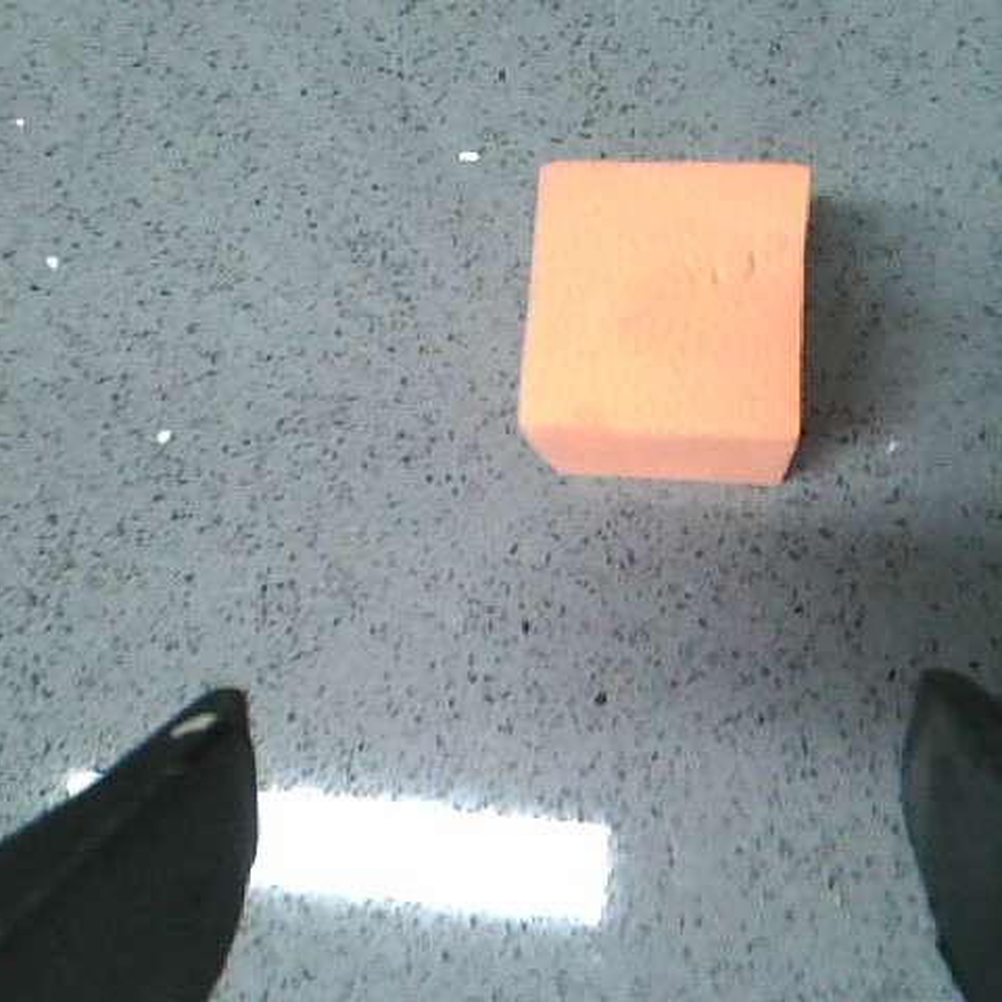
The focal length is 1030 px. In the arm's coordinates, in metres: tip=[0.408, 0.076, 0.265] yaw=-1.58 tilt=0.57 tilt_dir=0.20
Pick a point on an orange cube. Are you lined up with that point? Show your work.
Orange cube: at (671, 266)
Going straight down, the gripper lands at: (677, 714)
Gap right in the picture ≈ 0.005 m
Gap up in the picture ≈ 0.096 m
Picture right, in the arm's axes = (cos(yaw), sin(yaw)) = (cos(-1.58), sin(-1.58)) = (-0.009, -1.000)
Picture up, in the arm's axes = (-sin(yaw), cos(yaw)) = (1.000, -0.009)
Move = gap right × picture right + gap up × picture up = 0.005 × (-0.009, -1.000) + 0.096 × (1.000, -0.009) = (0.096, -0.006) m
Goal = tip + move = (0.408, 0.076) + (0.096, -0.006) = (0.504, 0.070) m
Distance to move = √(0.096² + (-0.006)²) = 0.096 m
Lined up (within 0.02 m)? 0.096 ≥ 0.02, so no
